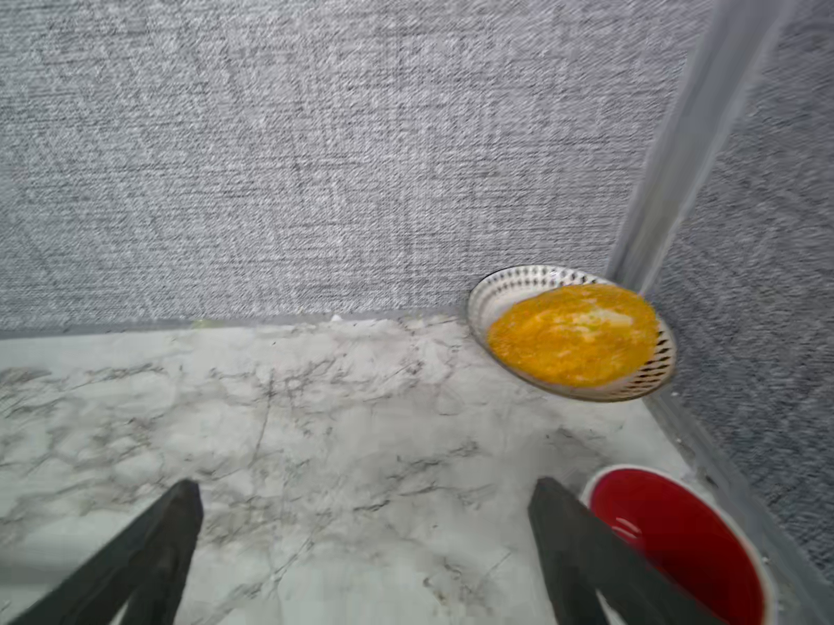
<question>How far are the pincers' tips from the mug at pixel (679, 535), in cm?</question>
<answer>24.8 centimetres</answer>
